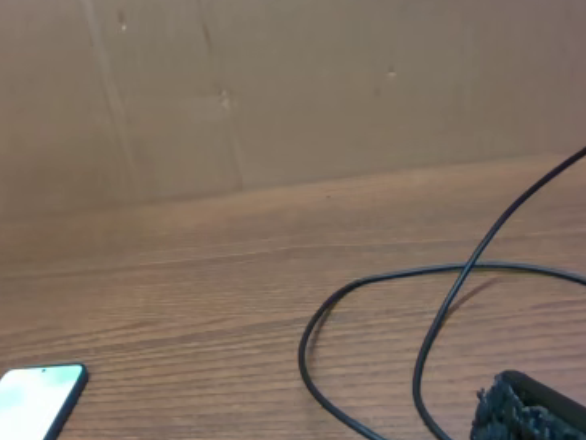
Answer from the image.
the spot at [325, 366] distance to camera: 36.2 centimetres
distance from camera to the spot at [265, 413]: 33.4 centimetres
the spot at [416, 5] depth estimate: 54.1 centimetres
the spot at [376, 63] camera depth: 57.2 centimetres
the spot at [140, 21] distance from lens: 57.9 centimetres
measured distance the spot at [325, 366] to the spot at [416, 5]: 38.1 centimetres
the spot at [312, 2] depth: 55.1 centimetres
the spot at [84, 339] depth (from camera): 43.5 centimetres
